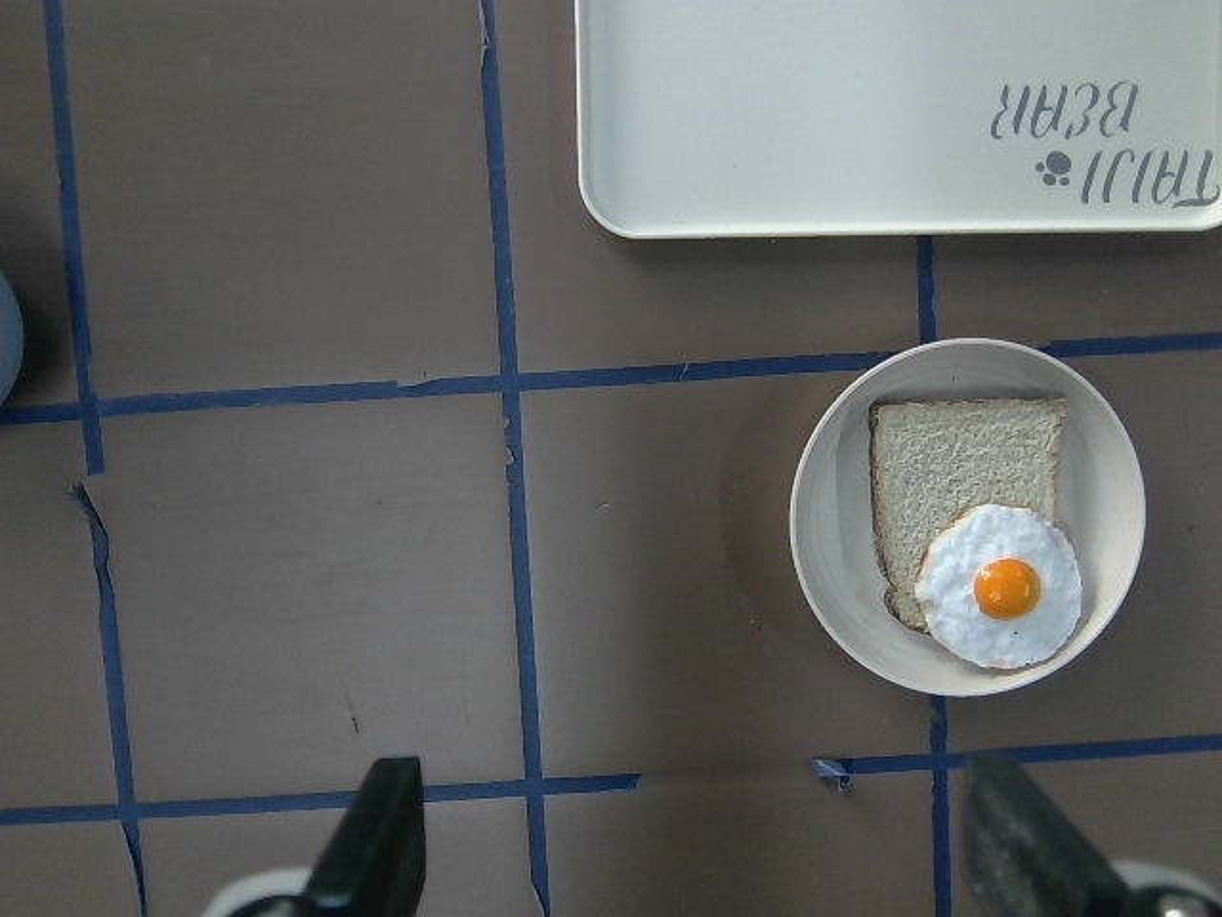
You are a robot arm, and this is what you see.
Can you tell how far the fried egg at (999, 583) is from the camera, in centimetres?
48.6
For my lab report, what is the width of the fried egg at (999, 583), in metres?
0.093
